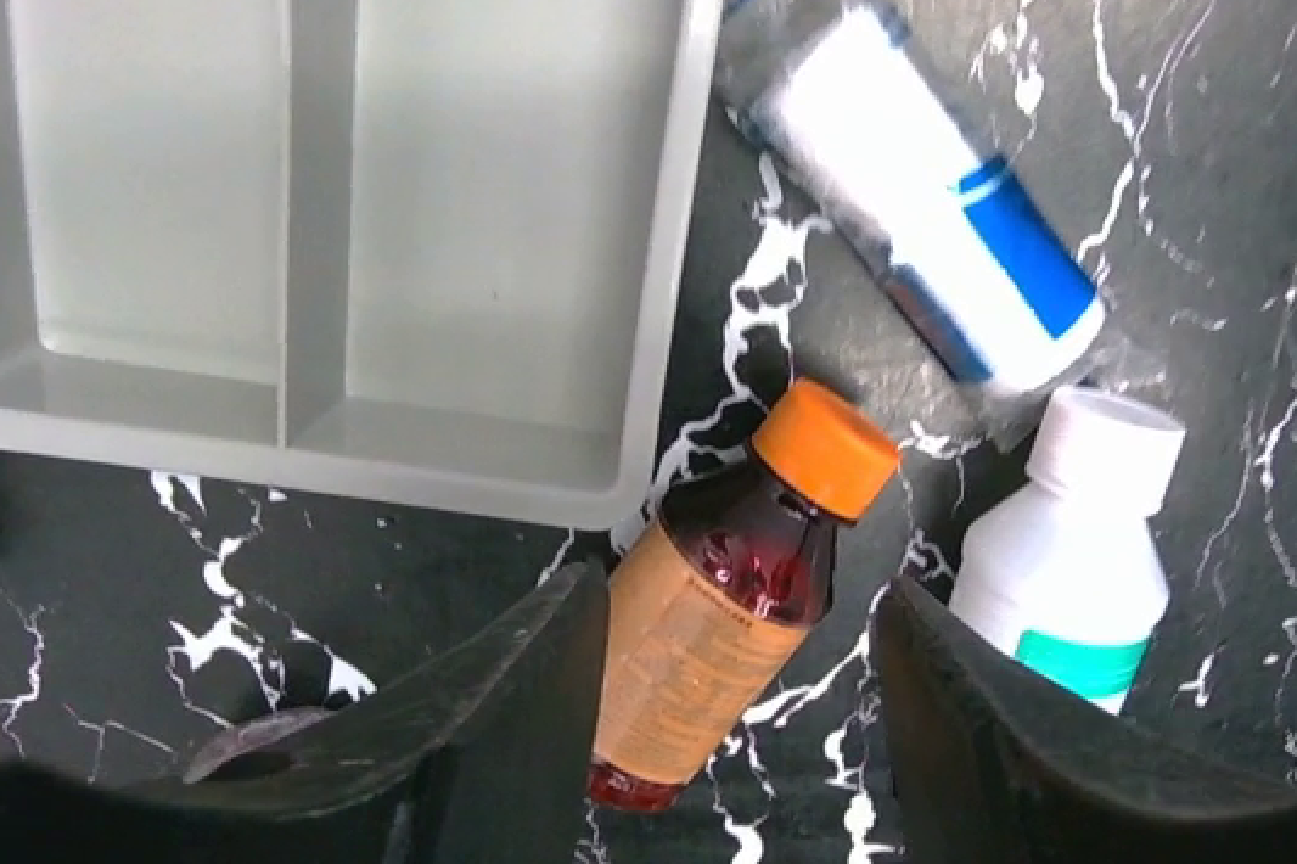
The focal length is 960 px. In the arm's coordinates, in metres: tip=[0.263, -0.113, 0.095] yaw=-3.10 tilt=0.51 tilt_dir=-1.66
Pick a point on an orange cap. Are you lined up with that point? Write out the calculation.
Orange cap: at (823, 449)
Spot straight below the gripper: (722, 457)
Gap right in the image: about 0.019 m
Gap up in the image: about 0.006 m
Image right, in the arm's axes = (cos(yaw), sin(yaw)) = (cos(-3.10), sin(-3.10)) = (-0.999, -0.042)
Image up, in the arm's axes = (-sin(yaw), cos(yaw)) = (0.042, -0.999)
Move = gap right * image right + gap up * image up = 0.019 * (-0.999, -0.042) + 0.006 * (0.042, -0.999) = (-0.019, -0.007) m
Goal = tip + move = (0.263, -0.113) + (-0.019, -0.007) = (0.244, -0.120) m
Length of the move = sqrt((-0.019)^2 + (-0.007)^2) = 0.02025 m
Lined up (within 0.02 m)? 0.02025 >= 0.02, so no
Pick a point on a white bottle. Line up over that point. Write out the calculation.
White bottle: at (1062, 582)
Spot straight below the gripper: (722, 457)
Gap right in the image: about 0.070 m
Gap up in the image: about -0.022 m
Image right, in the arm's axes = (cos(yaw), sin(yaw)) = (cos(-3.10), sin(-3.10)) = (-0.999, -0.042)
Image up, in the arm's axes = (-sin(yaw), cos(yaw)) = (0.042, -0.999)
Move = gap right * image right + gap up * image up = 0.070 * (-0.999, -0.042) + (-0.022) * (0.042, -0.999) = (-0.071, 0.019) m
Goal = tip + move = (0.263, -0.113) + (-0.071, 0.019) = (0.192, -0.094) m
Length of the move = sqrt((-0.071)^2 + 0.019^2) = 0.073 m
Lined up already (within 0.02 m)? 0.073 >= 0.02, so no
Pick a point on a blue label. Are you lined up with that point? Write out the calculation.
Blue label: at (1050, 283)
Spot straight below the gripper: (722, 457)
Gap right in the image: about 0.065 m
Gap up in the image: about 0.038 m
Image right, in the arm's axes = (cos(yaw), sin(yaw)) = (cos(-3.10), sin(-3.10)) = (-0.999, -0.042)
Image up, in the arm's axes = (-sin(yaw), cos(yaw)) = (0.042, -0.999)
Move = gap right * image right + gap up * image up = 0.065 * (-0.999, -0.042) + 0.038 * (0.042, -0.999) = (-0.063, -0.041) m
Goal = tip + move = (0.263, -0.113) + (-0.063, -0.041) = (0.200, -0.154) m
Length of the move = sqrt((-0.063)^2 + (-0.041)^2) = 0.075 m
Lined up (within 0.02 m)? 0.075 >= 0.02, so no
